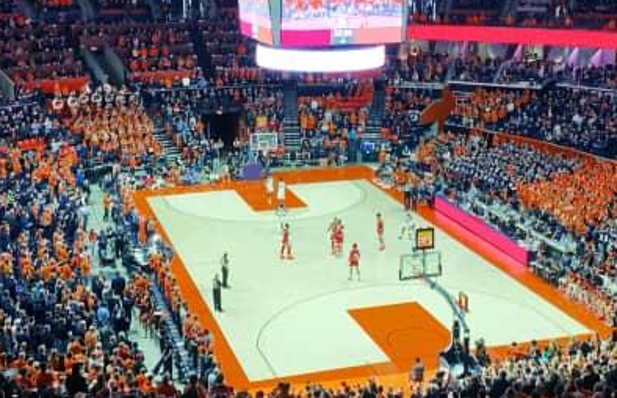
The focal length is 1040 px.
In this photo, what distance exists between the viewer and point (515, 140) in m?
39.9

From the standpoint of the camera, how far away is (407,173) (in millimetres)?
38057

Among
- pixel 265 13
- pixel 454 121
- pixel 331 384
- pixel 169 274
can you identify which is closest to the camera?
pixel 331 384

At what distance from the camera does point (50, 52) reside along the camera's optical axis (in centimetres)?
4455

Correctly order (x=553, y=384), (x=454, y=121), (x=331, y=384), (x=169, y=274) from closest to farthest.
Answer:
(x=553, y=384) < (x=331, y=384) < (x=169, y=274) < (x=454, y=121)

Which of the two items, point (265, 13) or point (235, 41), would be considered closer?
point (265, 13)

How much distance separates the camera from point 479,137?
41031 millimetres

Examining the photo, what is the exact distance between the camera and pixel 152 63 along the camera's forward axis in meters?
45.6

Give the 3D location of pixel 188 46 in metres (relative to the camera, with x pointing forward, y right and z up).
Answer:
(47.62, -5.42, 6.94)

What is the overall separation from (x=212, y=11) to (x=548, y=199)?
24444 millimetres

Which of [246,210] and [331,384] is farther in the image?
[246,210]

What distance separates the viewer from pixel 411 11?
50.4 m

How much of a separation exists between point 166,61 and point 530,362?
28.3m

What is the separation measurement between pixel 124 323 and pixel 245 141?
68.6ft

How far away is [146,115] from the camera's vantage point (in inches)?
1665

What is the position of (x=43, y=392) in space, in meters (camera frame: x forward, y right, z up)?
(13.13, -3.28, -2.40)

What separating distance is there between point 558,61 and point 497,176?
1381 centimetres

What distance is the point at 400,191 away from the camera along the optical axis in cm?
3842

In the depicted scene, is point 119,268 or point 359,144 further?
point 359,144

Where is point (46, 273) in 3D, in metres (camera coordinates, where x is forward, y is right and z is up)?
(24.61, -6.09, -1.73)

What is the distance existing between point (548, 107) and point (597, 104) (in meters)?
2.03

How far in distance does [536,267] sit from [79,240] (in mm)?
12521

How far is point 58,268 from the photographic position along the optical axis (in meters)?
25.2
